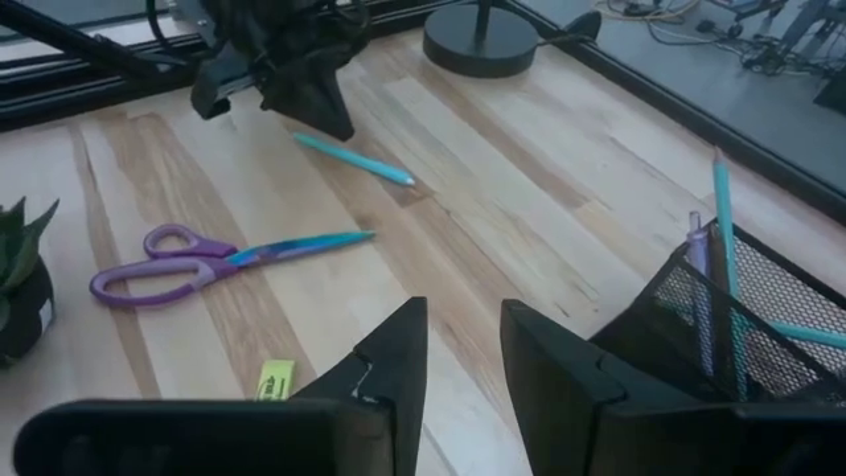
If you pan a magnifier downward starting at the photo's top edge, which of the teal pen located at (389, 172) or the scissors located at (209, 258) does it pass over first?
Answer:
The teal pen
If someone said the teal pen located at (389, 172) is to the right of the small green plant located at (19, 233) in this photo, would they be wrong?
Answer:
No
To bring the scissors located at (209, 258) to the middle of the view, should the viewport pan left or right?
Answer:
Left
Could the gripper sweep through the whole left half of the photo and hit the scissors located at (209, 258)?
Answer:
Yes
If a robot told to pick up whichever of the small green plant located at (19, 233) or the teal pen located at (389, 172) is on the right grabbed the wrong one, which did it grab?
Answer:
The small green plant
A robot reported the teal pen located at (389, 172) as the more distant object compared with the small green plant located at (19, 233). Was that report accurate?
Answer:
Yes
